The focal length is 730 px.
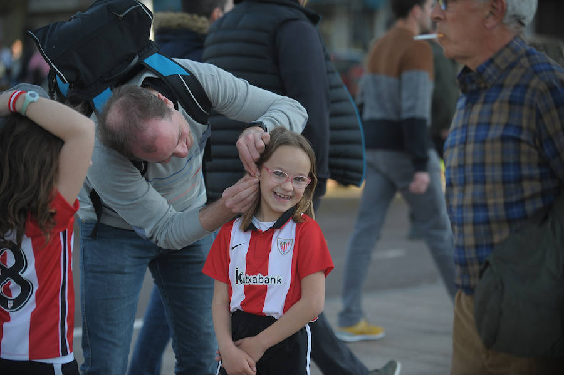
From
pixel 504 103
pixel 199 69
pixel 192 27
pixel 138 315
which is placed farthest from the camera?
pixel 138 315

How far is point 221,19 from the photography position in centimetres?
352

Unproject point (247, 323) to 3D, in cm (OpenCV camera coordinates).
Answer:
(-12, 46, 245)

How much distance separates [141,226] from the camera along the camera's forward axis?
8.94 ft

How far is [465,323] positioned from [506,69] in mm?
816

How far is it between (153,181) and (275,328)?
2.59ft

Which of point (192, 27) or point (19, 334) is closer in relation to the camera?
point (19, 334)

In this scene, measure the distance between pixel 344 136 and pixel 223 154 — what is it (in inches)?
22.6

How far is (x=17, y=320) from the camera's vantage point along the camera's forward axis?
2.29 metres

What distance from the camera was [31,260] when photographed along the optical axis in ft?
7.57

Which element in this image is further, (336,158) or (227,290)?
(336,158)

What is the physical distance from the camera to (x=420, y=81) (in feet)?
15.5

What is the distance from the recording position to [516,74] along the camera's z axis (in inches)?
86.7

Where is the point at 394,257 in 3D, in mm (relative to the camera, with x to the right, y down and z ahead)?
(1228, 766, 7926)

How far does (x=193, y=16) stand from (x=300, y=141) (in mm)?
1878

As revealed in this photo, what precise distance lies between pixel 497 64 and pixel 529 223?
20.0 inches

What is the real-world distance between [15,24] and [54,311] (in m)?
21.9

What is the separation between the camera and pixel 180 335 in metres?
3.04

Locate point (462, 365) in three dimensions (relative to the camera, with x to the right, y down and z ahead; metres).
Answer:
(0.59, 0.58, 2.36)

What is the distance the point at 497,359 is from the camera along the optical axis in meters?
2.21

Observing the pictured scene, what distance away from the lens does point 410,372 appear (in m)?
4.11

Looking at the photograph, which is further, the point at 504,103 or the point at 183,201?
the point at 183,201

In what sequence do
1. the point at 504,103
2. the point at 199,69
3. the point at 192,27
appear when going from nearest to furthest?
the point at 504,103, the point at 199,69, the point at 192,27
